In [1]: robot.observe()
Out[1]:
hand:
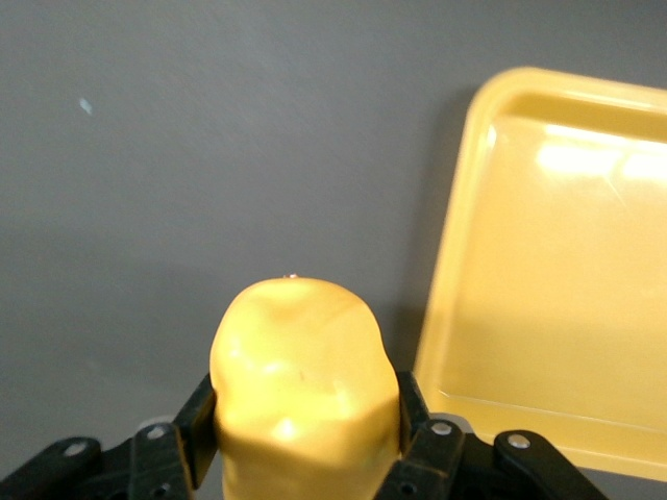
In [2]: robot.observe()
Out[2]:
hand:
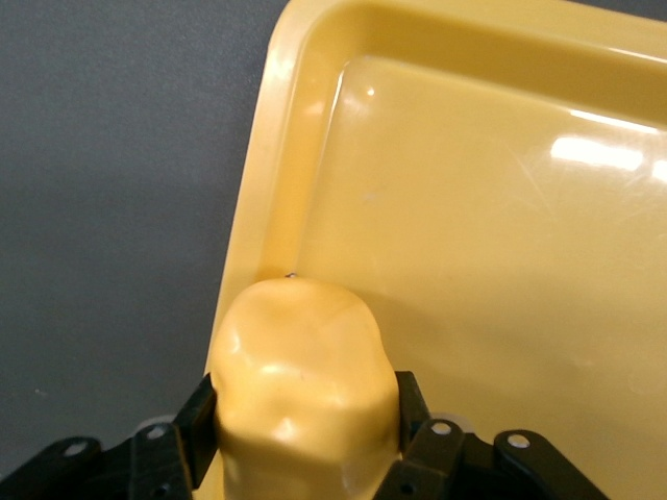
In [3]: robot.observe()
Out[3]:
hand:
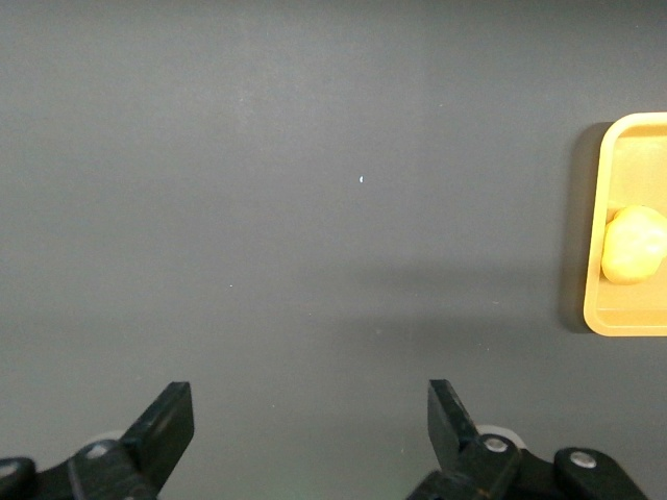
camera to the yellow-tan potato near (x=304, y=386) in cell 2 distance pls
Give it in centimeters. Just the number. 12.3
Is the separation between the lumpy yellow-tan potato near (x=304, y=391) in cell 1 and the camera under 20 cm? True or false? true
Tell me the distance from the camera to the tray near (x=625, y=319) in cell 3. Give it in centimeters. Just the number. 50.2
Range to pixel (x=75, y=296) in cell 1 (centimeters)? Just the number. 31.4
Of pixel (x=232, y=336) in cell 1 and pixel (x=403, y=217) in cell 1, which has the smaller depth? pixel (x=232, y=336) in cell 1
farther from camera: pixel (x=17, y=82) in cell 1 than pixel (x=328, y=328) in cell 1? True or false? true
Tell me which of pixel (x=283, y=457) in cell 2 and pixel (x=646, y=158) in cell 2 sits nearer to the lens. pixel (x=283, y=457) in cell 2
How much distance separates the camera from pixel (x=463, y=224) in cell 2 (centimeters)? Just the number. 18.1
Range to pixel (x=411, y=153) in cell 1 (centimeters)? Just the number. 29.2
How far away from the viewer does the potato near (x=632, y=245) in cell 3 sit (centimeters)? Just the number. 45.6
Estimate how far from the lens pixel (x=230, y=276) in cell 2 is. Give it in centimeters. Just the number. 16.6
